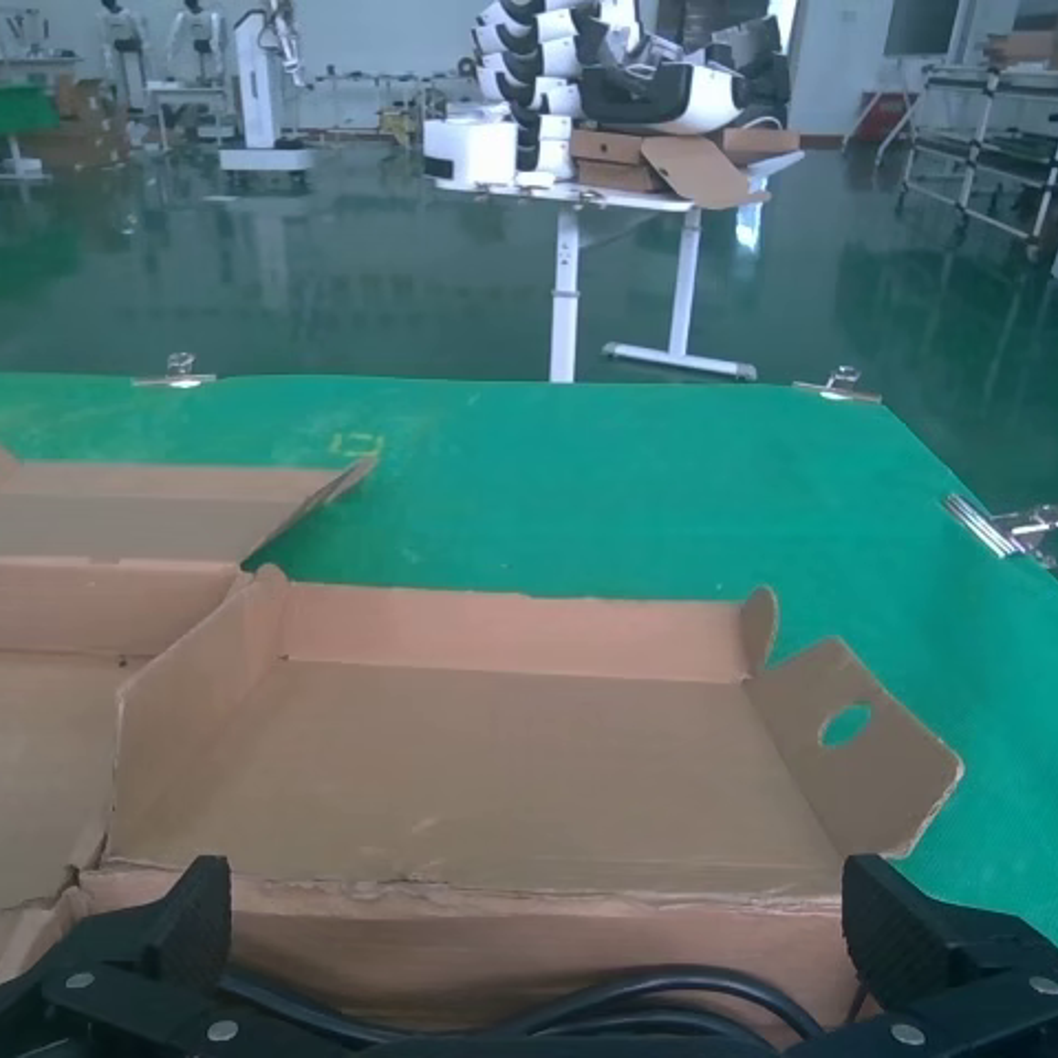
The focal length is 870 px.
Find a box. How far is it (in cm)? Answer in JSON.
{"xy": [479, 803], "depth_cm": 31.6}
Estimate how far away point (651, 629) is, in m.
0.417
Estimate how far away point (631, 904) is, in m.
0.251
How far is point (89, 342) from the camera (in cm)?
292.7
